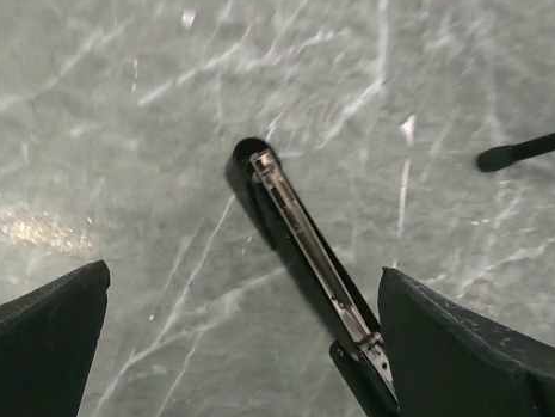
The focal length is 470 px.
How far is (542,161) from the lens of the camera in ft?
1.34

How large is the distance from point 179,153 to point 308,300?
0.403 ft

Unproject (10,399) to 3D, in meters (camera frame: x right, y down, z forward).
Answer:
(-0.053, 0.038, 0.089)

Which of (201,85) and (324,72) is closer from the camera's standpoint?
(201,85)

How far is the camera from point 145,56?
287 mm

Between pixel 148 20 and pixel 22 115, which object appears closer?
pixel 22 115

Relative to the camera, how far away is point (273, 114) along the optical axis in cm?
31.5

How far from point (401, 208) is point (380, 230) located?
0.03 m

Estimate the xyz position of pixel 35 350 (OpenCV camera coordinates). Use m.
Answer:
(-0.053, 0.031, 0.099)

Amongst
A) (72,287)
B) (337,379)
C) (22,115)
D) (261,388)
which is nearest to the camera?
(72,287)

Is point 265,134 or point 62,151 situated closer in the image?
point 62,151

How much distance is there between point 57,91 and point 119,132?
4.1 centimetres

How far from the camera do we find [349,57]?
1.141 ft

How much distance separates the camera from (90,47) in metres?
0.28

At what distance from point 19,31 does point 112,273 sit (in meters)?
0.15

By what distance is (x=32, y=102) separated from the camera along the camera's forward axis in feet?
0.84

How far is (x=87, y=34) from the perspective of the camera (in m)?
0.28

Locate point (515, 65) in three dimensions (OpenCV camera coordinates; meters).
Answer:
(0.208, -0.125, 0.418)

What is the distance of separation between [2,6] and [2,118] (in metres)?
0.07

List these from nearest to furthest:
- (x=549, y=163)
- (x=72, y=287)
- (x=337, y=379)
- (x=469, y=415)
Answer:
(x=469, y=415) → (x=72, y=287) → (x=337, y=379) → (x=549, y=163)

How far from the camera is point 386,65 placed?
360 mm

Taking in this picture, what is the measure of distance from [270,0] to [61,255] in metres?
0.22

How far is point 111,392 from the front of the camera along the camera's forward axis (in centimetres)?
24.4
